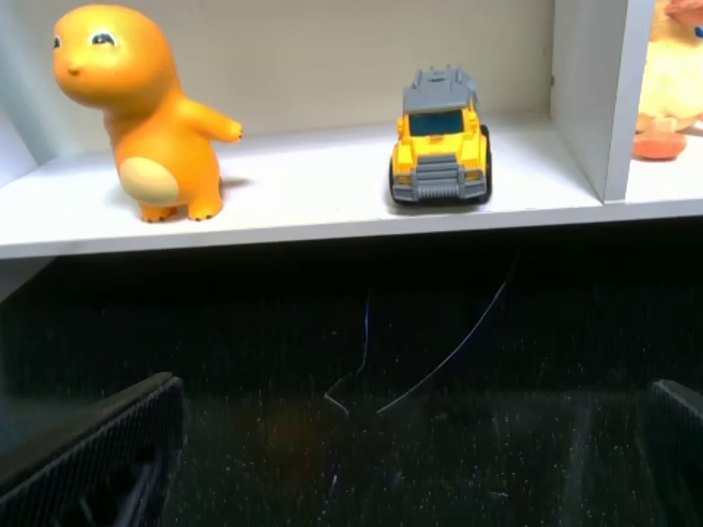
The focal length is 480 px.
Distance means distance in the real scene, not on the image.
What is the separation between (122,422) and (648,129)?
36.2 cm

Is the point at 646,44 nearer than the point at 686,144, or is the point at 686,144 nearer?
the point at 646,44

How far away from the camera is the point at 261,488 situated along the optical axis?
265 millimetres

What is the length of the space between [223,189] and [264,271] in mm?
100

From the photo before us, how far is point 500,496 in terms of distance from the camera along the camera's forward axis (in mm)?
234

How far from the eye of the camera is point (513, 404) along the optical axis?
0.278 m

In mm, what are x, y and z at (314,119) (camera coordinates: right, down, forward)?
(-36, -142, 471)

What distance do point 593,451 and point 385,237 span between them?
0.269m

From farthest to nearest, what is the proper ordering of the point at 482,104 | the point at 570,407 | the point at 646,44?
1. the point at 482,104
2. the point at 570,407
3. the point at 646,44

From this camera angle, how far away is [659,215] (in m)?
0.272

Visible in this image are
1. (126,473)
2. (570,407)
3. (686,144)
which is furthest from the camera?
(686,144)

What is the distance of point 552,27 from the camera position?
383 mm

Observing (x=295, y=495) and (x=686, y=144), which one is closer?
(x=295, y=495)

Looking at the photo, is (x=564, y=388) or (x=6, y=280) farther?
(x=6, y=280)

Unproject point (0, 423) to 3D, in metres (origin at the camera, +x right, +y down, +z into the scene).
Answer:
(-0.245, 0.112, 0.347)

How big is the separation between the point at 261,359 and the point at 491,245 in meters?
0.223

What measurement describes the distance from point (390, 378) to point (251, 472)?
0.101m

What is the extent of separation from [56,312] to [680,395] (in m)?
0.503

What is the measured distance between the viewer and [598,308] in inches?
13.06

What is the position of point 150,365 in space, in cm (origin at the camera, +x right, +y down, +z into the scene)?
(-15.3, 7.8, 37.2)

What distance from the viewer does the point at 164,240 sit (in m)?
0.337

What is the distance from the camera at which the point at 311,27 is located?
1.386ft

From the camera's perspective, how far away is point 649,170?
0.297m
